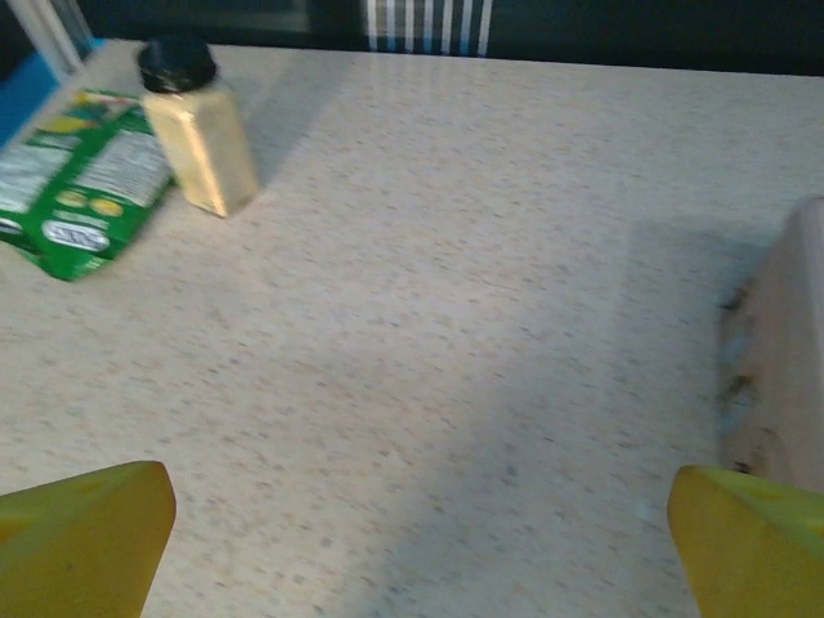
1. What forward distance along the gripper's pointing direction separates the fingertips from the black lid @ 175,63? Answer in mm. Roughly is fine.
241
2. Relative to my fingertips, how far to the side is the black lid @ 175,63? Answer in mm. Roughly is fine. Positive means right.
-138
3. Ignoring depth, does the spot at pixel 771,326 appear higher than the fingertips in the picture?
yes
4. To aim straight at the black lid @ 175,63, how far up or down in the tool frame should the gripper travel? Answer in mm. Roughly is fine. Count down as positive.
-69
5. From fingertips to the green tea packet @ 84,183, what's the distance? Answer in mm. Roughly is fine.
358
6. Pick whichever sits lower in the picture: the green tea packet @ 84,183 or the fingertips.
the fingertips
